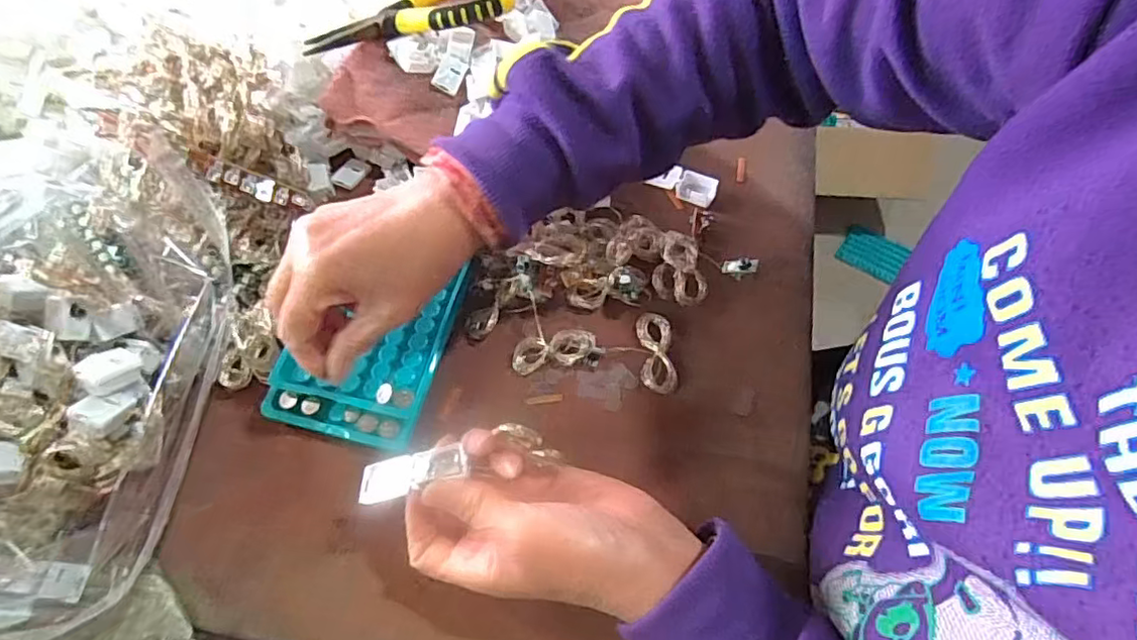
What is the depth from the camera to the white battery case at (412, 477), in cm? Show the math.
Edges: (359, 488), (467, 457)
Real span parallel to the image plane ≈ 5.5 cm
Span in the image = √((467 − 359)² + (488 − 457)²) = 112 px
Focal length ≈ 610 px
Distance = focal length × real span ÷ span in the image = 610 × 5.5 ÷ 112 = 30.0 cm
